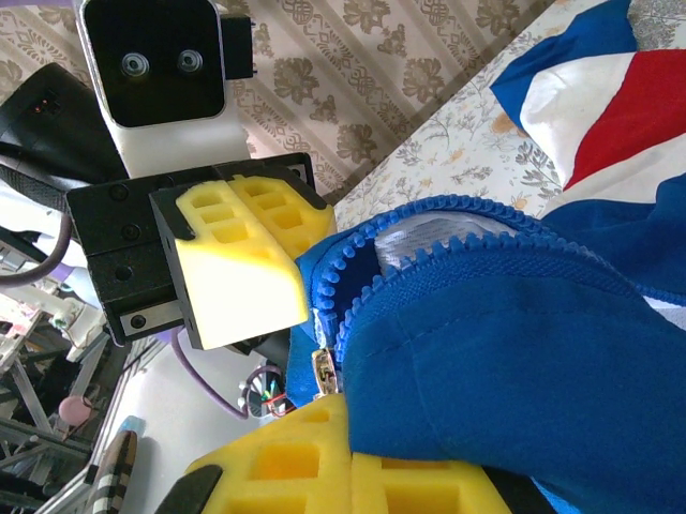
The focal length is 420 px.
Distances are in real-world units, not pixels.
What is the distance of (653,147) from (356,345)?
0.300 metres

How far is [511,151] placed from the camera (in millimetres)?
424

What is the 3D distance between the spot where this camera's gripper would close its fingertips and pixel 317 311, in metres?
0.026

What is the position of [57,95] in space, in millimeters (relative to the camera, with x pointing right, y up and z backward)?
(-140, 78, -200)

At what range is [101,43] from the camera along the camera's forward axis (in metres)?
0.128

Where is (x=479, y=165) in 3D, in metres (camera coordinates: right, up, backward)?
(0.143, 0.098, -0.449)

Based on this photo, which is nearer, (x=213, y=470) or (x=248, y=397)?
(x=213, y=470)

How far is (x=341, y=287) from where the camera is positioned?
0.100 metres

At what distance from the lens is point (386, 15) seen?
0.589 m

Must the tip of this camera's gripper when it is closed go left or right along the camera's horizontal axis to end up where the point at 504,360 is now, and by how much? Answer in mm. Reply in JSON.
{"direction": "right", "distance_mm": 23}

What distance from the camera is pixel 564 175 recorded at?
1.095ft

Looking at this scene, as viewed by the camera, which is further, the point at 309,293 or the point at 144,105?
the point at 144,105

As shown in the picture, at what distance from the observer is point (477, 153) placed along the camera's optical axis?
18.25 inches

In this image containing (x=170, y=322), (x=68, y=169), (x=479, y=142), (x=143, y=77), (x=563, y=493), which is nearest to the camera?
(x=563, y=493)

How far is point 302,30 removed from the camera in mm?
583

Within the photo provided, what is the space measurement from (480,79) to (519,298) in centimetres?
55.9

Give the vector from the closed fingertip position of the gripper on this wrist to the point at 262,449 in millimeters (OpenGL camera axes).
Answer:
(-15, 4, 24)

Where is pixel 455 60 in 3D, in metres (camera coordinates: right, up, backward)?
(0.166, 0.300, -0.635)

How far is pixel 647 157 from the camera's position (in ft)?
0.909

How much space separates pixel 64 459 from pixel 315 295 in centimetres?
359.5

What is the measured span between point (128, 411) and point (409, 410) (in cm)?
83.5

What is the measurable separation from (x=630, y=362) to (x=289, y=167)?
0.158m

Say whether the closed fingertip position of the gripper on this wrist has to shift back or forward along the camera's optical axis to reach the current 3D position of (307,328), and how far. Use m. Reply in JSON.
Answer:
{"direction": "forward", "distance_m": 0.020}

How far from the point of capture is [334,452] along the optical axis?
0.067 meters

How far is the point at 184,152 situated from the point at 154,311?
65 millimetres

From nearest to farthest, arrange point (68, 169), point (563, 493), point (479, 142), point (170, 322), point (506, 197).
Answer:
1. point (563, 493)
2. point (170, 322)
3. point (68, 169)
4. point (506, 197)
5. point (479, 142)
